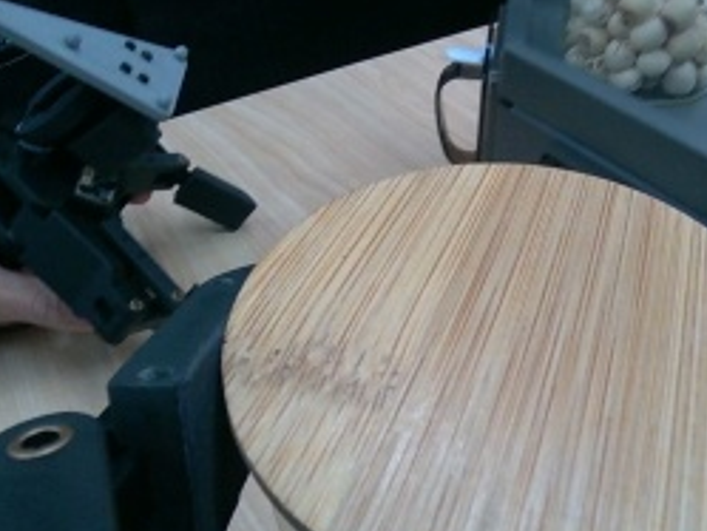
foreground pick, the spot at column 109, row 55 vs the spot at column 319, row 137 ... spot at column 109, row 55
lens-to-spot at column 63, row 282 distance (cm) ... 22.0
the spot at column 217, row 9 minus the spot at column 106, row 174 depth (cm) ... 88.8
point-to-point distance the spot at column 217, row 9–the spot at column 63, row 282 (cm) ... 101.5
distance camera to the spot at column 183, row 180 (cm) ... 29.9
the spot at column 21, row 222 camera depth (cm) ... 22.4
the spot at column 109, row 55 / the spot at column 21, row 222 distance (cm) ... 6.4
estimated 3D distance, the spot at column 106, row 174 to the spot at column 319, row 137 (cm) ... 17.4
